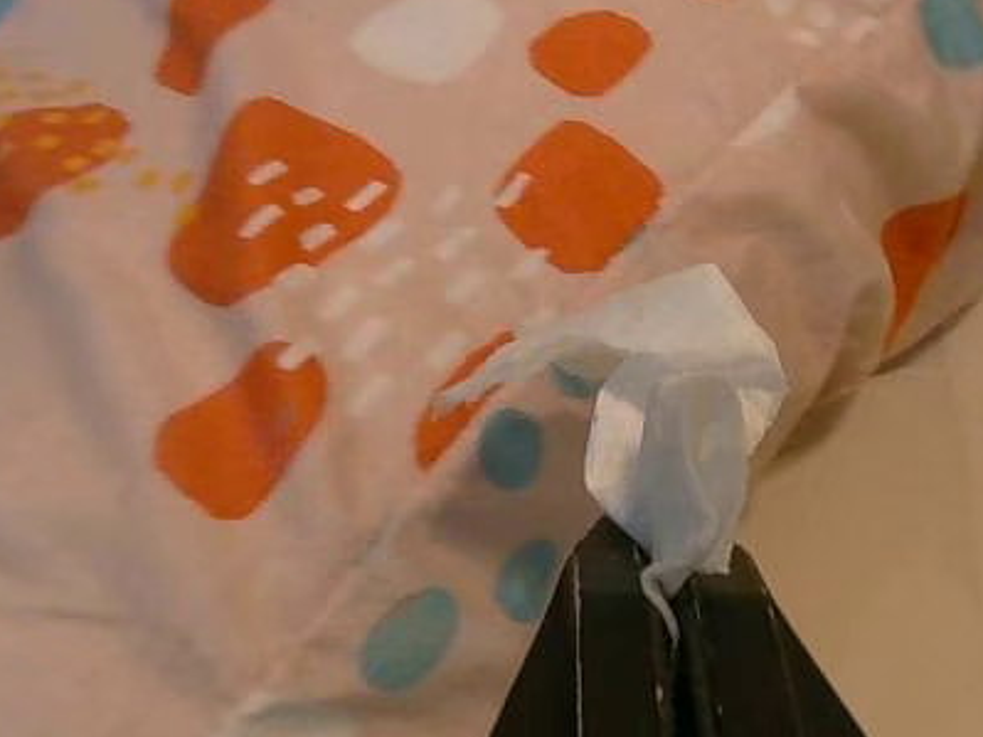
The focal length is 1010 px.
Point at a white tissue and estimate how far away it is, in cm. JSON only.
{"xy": [693, 378], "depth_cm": 9.8}
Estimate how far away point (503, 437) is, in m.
0.160
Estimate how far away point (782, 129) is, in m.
0.197
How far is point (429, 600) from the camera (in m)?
0.150
